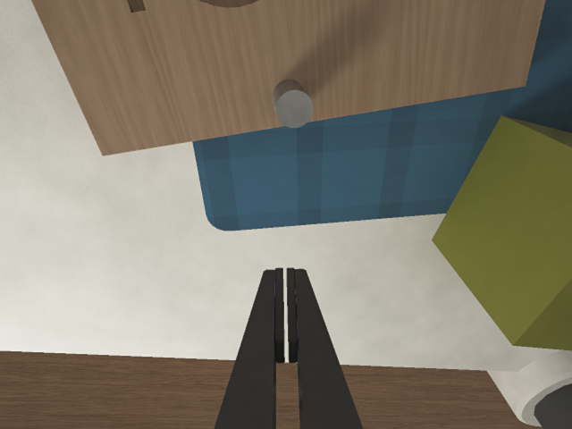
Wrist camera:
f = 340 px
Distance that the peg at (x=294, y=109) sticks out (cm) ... 2 cm
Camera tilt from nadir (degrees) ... 33 degrees
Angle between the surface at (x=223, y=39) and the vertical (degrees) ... 90 degrees
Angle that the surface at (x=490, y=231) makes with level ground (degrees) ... 90 degrees
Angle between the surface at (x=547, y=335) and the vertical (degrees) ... 90 degrees
